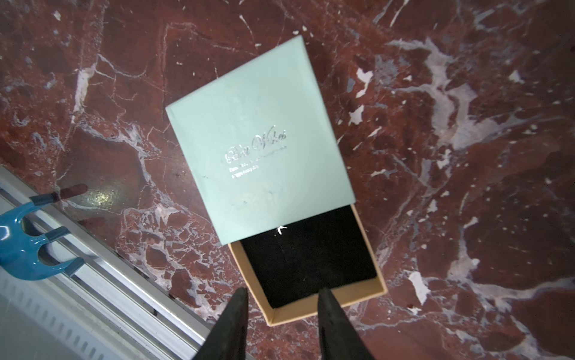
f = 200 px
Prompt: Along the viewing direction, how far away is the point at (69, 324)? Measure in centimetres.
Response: Around 22.1 centimetres

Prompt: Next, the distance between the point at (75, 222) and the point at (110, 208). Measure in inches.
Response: Around 1.8 inches

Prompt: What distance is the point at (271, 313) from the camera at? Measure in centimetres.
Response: Around 15.4 centimetres

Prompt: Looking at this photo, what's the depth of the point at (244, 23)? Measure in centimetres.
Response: Around 14.2 centimetres

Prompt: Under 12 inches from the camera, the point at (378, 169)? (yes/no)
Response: Yes

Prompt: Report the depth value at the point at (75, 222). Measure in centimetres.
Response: Around 19.9 centimetres

